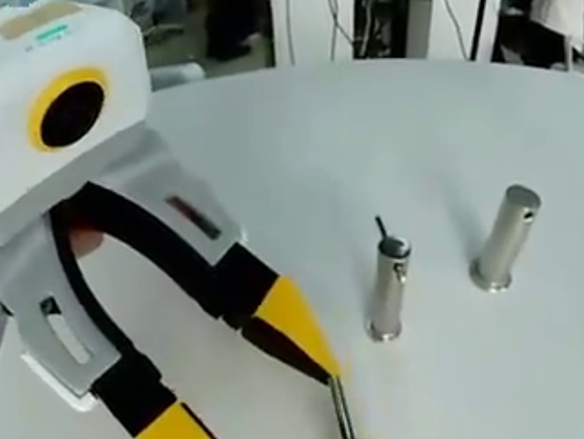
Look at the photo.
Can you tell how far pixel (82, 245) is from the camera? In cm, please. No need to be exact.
15
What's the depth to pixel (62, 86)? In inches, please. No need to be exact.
3
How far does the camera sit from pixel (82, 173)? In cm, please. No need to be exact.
12
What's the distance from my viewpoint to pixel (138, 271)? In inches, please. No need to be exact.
9
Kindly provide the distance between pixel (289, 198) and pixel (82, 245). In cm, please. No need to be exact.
15
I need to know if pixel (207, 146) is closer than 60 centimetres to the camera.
Yes
